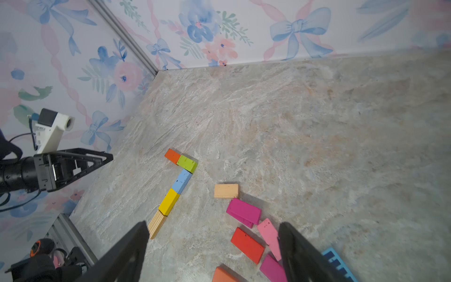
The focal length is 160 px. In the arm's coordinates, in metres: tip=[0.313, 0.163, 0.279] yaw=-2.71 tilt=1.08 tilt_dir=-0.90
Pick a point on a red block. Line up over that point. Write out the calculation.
Red block: at (242, 240)
Where the gripper would land: (272, 243)
Gap right in the image ≈ -0.056 m
Gap up in the image ≈ 0.005 m
Image right, in the arm's axes = (cos(yaw), sin(yaw)) = (cos(-2.71), sin(-2.71)) = (-0.908, -0.418)
Image up, in the arm's axes = (-sin(yaw), cos(yaw)) = (0.418, -0.908)
Move = gap right × image right + gap up × image up = -0.056 × (-0.908, -0.418) + 0.005 × (0.418, -0.908) = (0.053, 0.019) m
Goal = tip + move = (0.313, 0.163) + (0.053, 0.019) = (0.366, 0.182) m
Distance to move = √(0.053² + 0.019²) = 0.056 m
Already lined up (within 0.02 m)? 0.056 ≥ 0.02, so no
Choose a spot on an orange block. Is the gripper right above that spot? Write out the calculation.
Orange block: at (171, 155)
Where the gripper would land: (272, 243)
Gap right in the image ≈ -0.265 m
Gap up in the image ≈ 0.221 m
Image right, in the arm's axes = (cos(yaw), sin(yaw)) = (cos(-2.71), sin(-2.71)) = (-0.908, -0.418)
Image up, in the arm's axes = (-sin(yaw), cos(yaw)) = (0.418, -0.908)
Move = gap right × image right + gap up × image up = -0.265 × (-0.908, -0.418) + 0.221 × (0.418, -0.908) = (0.333, -0.090) m
Goal = tip + move = (0.313, 0.163) + (0.333, -0.090) = (0.646, 0.073) m
Distance to move = √(0.333² + (-0.090)²) = 0.345 m
Lined up (within 0.02 m)? 0.345 ≥ 0.02, so no
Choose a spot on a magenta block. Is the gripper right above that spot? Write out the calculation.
Magenta block: at (273, 270)
Where the gripper would land: (272, 243)
Gap right in the image ≈ -0.004 m
Gap up in the image ≈ -0.038 m
Image right, in the arm's axes = (cos(yaw), sin(yaw)) = (cos(-2.71), sin(-2.71)) = (-0.908, -0.418)
Image up, in the arm's axes = (-sin(yaw), cos(yaw)) = (0.418, -0.908)
Move = gap right × image right + gap up × image up = -0.004 × (-0.908, -0.418) + (-0.038) × (0.418, -0.908) = (-0.012, 0.036) m
Goal = tip + move = (0.313, 0.163) + (-0.012, 0.036) = (0.301, 0.199) m
Distance to move = √((-0.012)² + 0.036²) = 0.038 m
Lined up (within 0.02 m)? 0.038 ≥ 0.02, so no
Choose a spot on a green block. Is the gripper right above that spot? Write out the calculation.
Green block: at (185, 162)
Where the gripper would land: (272, 243)
Gap right in the image ≈ -0.208 m
Gap up in the image ≈ 0.187 m
Image right, in the arm's axes = (cos(yaw), sin(yaw)) = (cos(-2.71), sin(-2.71)) = (-0.908, -0.418)
Image up, in the arm's axes = (-sin(yaw), cos(yaw)) = (0.418, -0.908)
Move = gap right × image right + gap up × image up = -0.208 × (-0.908, -0.418) + 0.187 × (0.418, -0.908) = (0.267, -0.083) m
Goal = tip + move = (0.313, 0.163) + (0.267, -0.083) = (0.580, 0.080) m
Distance to move = √(0.267² + (-0.083)²) = 0.280 m
Lined up (within 0.02 m)? 0.280 ≥ 0.02, so no
